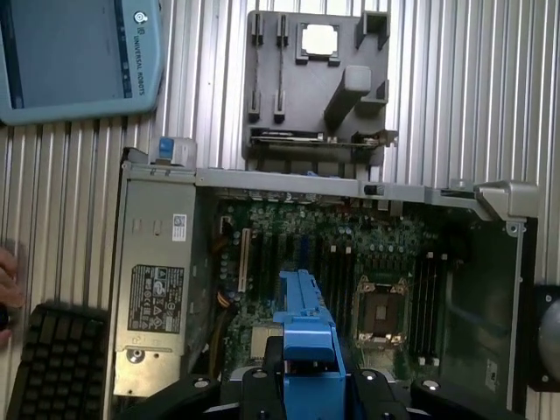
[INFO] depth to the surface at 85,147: 495mm.
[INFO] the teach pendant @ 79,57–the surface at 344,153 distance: 392mm.
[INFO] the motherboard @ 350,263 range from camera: 483mm.
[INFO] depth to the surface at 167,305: 333mm.
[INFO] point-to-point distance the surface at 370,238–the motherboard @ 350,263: 46mm.
